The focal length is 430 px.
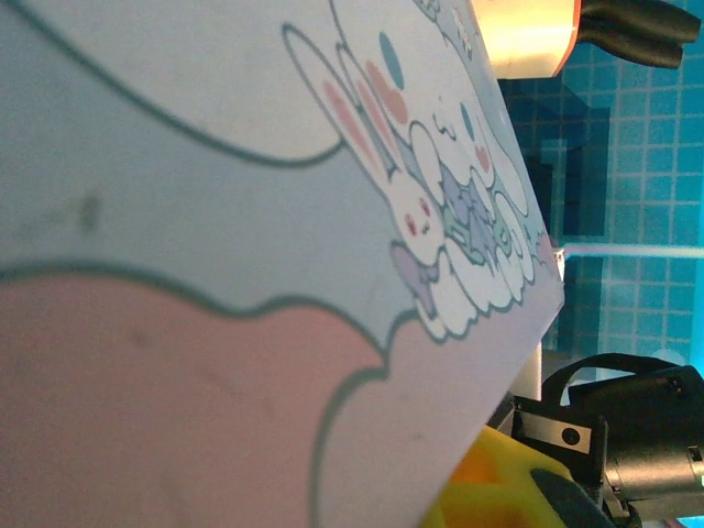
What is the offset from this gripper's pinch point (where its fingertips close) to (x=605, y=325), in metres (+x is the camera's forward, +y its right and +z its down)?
(0.497, 0.351, 0.051)

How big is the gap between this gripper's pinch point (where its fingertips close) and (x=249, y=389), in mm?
60

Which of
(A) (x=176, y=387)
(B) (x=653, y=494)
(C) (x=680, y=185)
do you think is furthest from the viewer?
(C) (x=680, y=185)

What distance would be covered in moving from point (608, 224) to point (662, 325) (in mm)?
151

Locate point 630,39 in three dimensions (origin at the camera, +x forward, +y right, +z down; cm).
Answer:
(42.3, 27.8, -22.4)

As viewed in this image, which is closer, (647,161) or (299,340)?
(299,340)

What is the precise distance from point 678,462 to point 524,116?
20.88 inches

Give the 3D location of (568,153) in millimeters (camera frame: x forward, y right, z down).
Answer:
(597, 303, -154)

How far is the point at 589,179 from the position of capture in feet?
1.935

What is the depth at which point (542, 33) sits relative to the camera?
1.267 feet

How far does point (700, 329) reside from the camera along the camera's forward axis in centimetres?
55.7

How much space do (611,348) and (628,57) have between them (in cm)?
37.1

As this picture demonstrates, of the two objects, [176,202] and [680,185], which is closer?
[176,202]

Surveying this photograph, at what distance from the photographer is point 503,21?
0.391m

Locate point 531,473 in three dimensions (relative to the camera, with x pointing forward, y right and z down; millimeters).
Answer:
(61, 26, 30)

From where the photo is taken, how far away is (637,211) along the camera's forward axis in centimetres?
57.4

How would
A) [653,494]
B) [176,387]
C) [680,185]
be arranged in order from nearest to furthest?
1. [176,387]
2. [653,494]
3. [680,185]

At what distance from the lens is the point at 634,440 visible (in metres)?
0.193

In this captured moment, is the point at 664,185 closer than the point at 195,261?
No

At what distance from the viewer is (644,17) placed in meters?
0.406

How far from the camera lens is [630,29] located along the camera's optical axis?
1.364ft

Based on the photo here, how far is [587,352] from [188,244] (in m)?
0.670

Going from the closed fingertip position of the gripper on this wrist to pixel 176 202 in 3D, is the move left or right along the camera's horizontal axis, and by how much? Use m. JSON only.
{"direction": "left", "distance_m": 0.017}

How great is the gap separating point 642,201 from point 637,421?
19.00 inches

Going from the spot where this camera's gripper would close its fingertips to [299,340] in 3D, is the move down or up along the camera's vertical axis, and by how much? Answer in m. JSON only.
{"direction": "up", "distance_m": 0.026}

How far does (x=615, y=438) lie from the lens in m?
0.197

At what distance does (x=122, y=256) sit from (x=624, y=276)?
0.673 m
